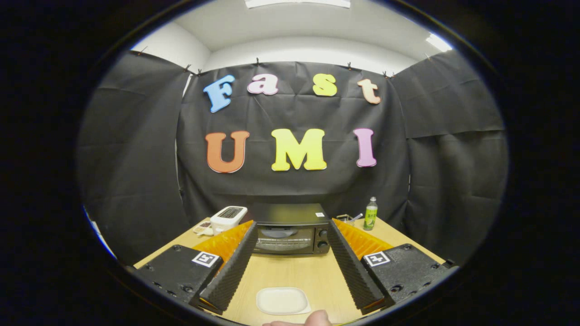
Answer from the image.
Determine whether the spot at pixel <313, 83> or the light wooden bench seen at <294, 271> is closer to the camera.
light wooden bench seen at <294, 271>
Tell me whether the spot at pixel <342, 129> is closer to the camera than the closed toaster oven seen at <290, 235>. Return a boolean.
False
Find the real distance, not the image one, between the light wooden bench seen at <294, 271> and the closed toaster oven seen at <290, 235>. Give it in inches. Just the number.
6.2
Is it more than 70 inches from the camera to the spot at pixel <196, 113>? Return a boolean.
False
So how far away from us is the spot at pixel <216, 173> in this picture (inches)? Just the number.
34.9
